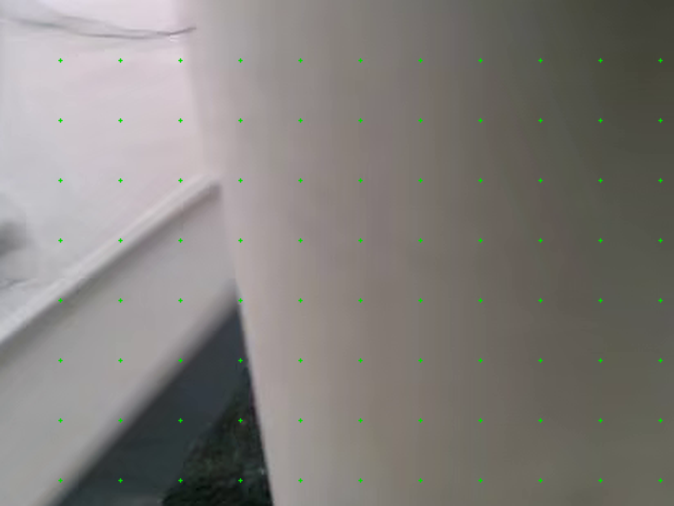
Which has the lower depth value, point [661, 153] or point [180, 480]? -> Point [661, 153]
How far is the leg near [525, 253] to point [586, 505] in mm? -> 23 millimeters
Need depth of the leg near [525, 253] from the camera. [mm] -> 41 millimeters
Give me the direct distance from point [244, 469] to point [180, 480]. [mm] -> 7 millimeters
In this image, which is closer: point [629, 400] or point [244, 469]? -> Point [629, 400]
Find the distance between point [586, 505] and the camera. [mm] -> 50 millimeters
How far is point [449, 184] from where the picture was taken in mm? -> 41 millimeters
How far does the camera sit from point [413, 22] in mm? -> 39 millimeters
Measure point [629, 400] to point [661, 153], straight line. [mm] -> 18 millimeters
